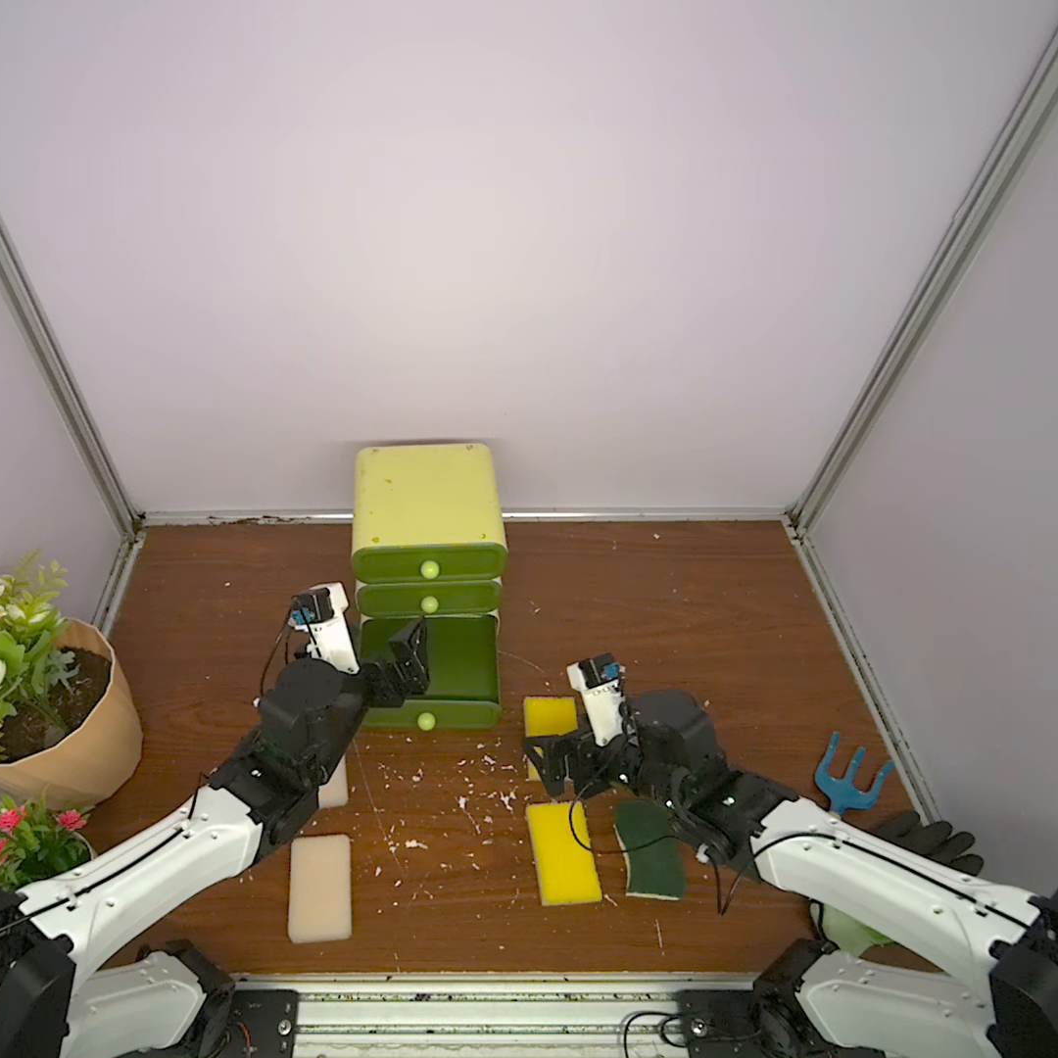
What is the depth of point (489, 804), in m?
0.91
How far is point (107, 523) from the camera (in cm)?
123.7
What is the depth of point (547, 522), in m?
1.26
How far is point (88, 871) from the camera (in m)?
0.49
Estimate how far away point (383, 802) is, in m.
0.92
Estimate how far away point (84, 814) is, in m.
0.80
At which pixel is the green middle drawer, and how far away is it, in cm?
(382, 598), 97.0 cm
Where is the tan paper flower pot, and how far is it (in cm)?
(75, 737), 78.0 cm
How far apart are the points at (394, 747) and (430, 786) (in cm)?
7.4
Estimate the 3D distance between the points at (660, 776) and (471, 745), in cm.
32.8
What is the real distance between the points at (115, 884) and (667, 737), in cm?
46.1
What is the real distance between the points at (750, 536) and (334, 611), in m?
0.82
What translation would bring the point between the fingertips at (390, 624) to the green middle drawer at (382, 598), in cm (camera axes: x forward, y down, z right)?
16.6, -2.6, -1.9
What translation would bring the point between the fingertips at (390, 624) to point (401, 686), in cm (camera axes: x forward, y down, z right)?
-7.7, 5.9, 1.5
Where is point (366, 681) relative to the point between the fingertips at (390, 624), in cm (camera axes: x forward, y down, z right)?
-8.7, 5.2, -1.9
